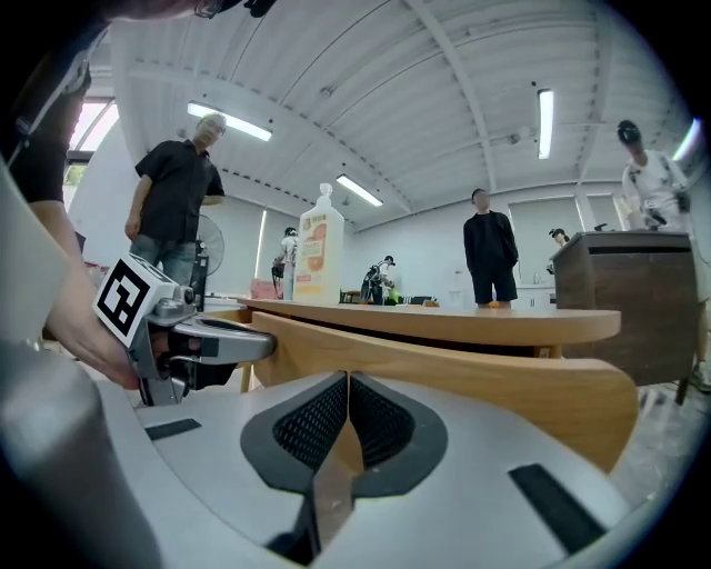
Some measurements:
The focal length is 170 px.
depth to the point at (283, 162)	254 centimeters
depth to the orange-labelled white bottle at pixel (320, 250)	33 centimeters
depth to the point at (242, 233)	311 centimeters
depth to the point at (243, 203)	307 centimeters
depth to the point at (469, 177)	253 centimeters
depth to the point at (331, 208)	35 centimeters
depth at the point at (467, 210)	302 centimeters
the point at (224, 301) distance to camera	277 centimeters
